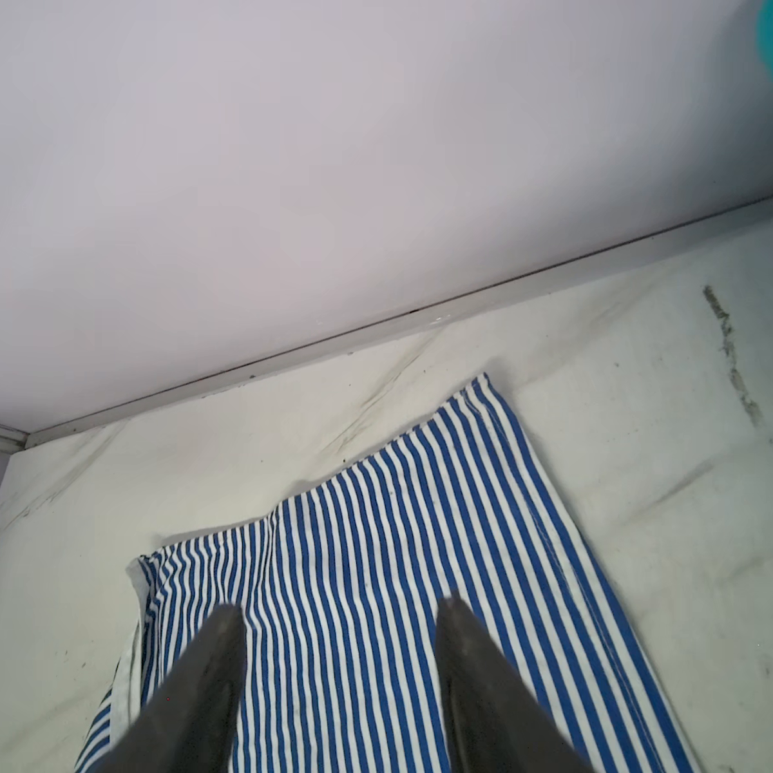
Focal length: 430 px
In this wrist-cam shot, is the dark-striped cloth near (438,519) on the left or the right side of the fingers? Right, I think.
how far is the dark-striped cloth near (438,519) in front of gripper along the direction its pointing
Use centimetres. 13.5 cm.
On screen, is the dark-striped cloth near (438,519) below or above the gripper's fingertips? In the image, the dark-striped cloth near (438,519) is above the gripper's fingertips.
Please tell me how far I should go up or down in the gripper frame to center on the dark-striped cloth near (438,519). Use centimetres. Shift 9.8 cm down.
